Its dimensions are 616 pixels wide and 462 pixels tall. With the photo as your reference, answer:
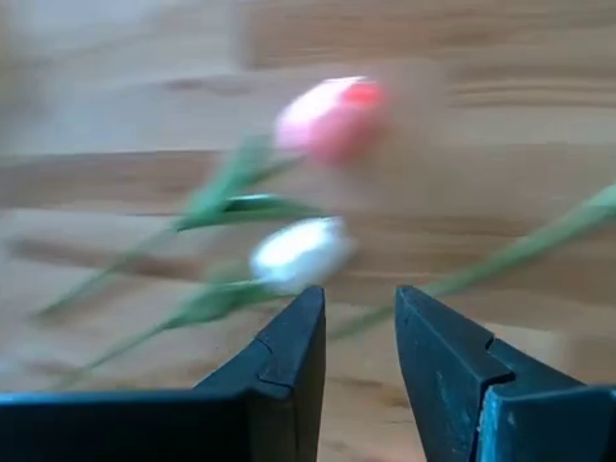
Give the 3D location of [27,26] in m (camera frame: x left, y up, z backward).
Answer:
(0.209, 0.153, -0.319)

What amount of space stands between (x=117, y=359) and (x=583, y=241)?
12.91 inches

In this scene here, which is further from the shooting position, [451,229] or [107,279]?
[107,279]

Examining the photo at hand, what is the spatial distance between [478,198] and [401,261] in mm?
51

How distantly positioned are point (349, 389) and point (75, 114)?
0.273m

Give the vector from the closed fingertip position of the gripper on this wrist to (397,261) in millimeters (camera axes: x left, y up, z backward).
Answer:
(-32, 2, -114)

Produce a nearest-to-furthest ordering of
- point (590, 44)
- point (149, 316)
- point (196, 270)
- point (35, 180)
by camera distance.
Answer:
point (590, 44) → point (196, 270) → point (149, 316) → point (35, 180)

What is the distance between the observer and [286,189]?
0.245 meters

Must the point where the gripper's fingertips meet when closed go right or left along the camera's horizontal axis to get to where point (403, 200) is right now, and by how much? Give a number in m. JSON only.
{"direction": "right", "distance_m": 0.034}

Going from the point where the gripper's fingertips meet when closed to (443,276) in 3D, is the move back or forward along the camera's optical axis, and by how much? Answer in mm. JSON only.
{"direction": "forward", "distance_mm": 104}

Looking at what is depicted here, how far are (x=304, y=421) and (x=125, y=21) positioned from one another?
0.296 m

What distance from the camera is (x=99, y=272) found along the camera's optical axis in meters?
0.327

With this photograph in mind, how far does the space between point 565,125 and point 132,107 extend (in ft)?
0.850

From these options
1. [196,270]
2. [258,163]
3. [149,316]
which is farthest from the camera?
[149,316]

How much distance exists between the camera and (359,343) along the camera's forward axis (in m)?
0.239

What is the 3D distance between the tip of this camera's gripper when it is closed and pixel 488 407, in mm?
52

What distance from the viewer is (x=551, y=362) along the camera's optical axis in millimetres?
196

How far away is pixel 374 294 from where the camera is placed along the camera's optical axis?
0.757 feet

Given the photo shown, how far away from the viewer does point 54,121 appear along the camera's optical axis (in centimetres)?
32.3

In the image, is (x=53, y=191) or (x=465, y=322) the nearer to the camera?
(x=465, y=322)

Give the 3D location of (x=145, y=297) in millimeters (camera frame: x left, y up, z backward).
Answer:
(118, -48, -309)

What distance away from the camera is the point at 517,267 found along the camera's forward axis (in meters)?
0.196

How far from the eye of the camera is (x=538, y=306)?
0.639ft

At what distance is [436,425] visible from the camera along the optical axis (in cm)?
7.7

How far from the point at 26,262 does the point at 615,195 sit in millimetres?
422

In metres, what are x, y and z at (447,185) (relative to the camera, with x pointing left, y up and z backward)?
(-0.070, 0.023, -0.205)

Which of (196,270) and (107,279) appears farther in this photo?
(107,279)
